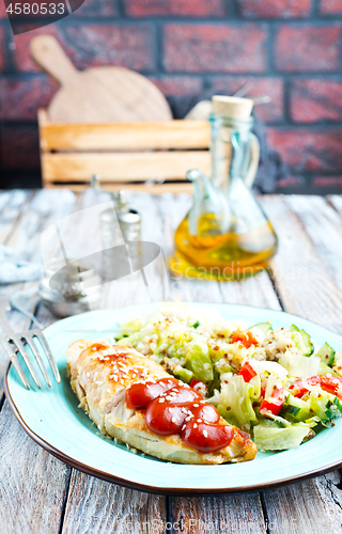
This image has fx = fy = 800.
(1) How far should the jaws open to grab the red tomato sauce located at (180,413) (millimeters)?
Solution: Maybe 41 mm.
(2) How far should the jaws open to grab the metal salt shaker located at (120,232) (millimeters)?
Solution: Maybe 46 mm.
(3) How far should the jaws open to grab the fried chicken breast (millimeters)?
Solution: Maybe 71 mm.
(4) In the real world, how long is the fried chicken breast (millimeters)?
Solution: Around 176 mm long.
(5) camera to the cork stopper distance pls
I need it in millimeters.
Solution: Its depth is about 874 mm.
